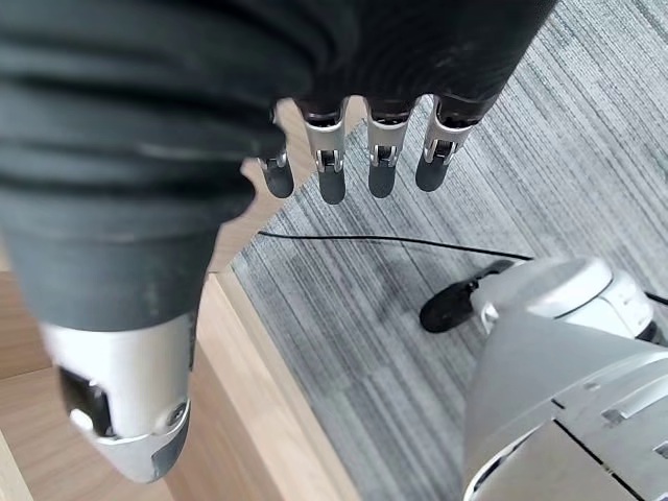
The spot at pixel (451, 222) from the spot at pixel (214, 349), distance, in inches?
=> Around 20.3 inches.
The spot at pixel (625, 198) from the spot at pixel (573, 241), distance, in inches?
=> Around 3.9 inches.
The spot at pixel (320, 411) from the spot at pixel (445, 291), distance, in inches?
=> Around 13.7 inches.
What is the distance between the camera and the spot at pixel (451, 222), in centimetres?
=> About 58.6 centimetres.
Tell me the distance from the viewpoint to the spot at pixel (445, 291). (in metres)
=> Around 0.584 metres.
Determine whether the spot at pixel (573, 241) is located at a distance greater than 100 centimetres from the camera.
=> No
